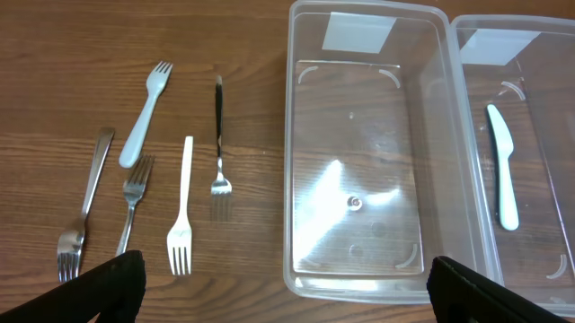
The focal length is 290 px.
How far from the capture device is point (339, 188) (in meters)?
0.369

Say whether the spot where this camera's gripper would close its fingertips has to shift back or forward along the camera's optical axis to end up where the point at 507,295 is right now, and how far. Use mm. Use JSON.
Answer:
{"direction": "back", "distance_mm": 28}

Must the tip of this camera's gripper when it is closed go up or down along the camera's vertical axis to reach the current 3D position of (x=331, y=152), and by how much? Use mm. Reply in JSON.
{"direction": "up", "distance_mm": 47}

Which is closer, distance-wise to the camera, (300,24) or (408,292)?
(408,292)

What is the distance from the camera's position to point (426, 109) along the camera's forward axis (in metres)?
0.390

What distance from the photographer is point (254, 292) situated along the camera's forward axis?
327 millimetres

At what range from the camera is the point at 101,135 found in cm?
37.1

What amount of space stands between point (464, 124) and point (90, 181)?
42.8 centimetres

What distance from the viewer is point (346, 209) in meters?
0.361

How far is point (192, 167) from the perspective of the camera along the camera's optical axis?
36.6cm

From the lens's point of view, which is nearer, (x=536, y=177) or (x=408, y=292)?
(x=408, y=292)

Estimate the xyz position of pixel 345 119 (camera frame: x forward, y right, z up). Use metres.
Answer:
(0.398, 0.077, 0.058)

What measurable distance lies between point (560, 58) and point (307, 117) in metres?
0.343

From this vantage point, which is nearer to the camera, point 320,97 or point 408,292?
point 408,292

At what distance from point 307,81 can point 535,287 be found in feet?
1.256

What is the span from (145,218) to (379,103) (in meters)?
0.339

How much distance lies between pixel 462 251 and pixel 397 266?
0.243 ft

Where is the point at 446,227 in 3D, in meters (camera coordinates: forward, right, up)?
(0.342, 0.186, -0.077)

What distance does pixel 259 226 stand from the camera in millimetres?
349

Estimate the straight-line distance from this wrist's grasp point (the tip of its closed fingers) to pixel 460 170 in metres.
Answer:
0.265

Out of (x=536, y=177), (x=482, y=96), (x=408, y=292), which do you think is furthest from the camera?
(x=482, y=96)

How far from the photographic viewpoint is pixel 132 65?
40.5 centimetres

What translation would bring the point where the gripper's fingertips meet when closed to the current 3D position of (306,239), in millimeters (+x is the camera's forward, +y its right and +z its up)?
(253, 22, -58)

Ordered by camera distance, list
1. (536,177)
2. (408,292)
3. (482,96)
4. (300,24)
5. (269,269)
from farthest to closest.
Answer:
1. (482,96)
2. (536,177)
3. (300,24)
4. (269,269)
5. (408,292)

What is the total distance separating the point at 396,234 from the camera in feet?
1.165

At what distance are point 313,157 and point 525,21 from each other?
30.1 cm

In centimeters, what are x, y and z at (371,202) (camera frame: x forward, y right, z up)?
(36.6, 10.4, -5.0)
